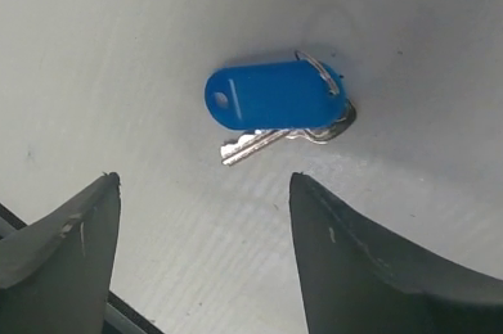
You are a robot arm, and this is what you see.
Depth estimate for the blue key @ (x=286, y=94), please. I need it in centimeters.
Approximately 15.3 centimeters.
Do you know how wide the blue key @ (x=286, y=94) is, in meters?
Approximately 0.021 meters.
